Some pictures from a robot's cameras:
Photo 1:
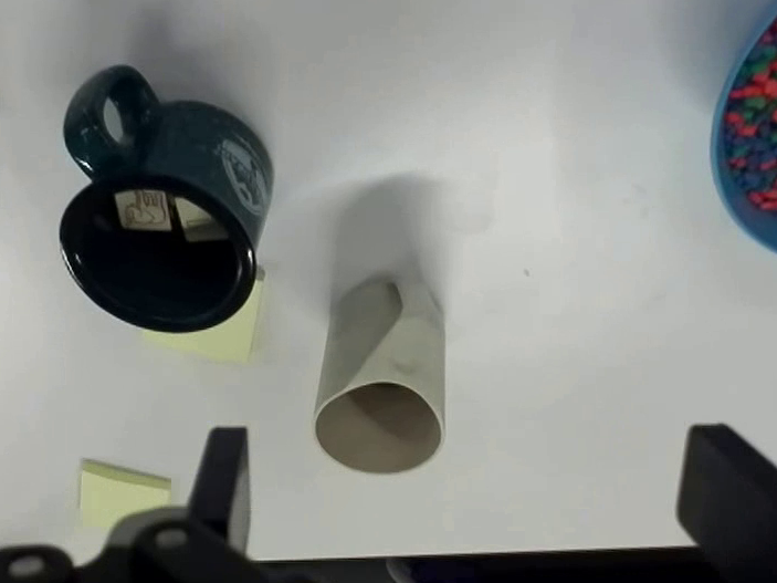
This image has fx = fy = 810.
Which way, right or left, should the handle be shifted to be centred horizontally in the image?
Right.
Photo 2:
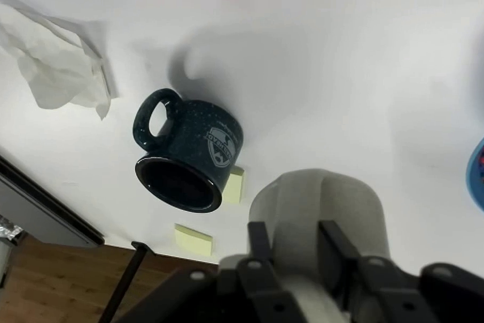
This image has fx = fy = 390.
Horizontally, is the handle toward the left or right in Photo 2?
Left.
